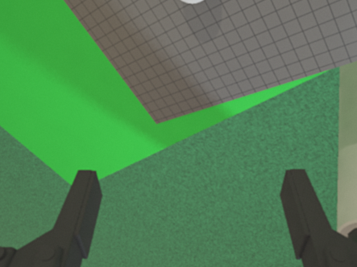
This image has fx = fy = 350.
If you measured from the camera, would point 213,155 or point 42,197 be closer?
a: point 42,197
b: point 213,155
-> b: point 213,155
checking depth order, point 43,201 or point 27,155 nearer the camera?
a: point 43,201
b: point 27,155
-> b: point 27,155
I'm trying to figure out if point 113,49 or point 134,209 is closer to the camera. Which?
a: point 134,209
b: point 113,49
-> b: point 113,49
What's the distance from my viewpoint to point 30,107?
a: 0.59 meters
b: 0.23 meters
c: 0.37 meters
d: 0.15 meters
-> a: 0.59 meters
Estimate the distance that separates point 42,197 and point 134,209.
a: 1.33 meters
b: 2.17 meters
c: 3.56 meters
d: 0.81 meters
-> d: 0.81 meters
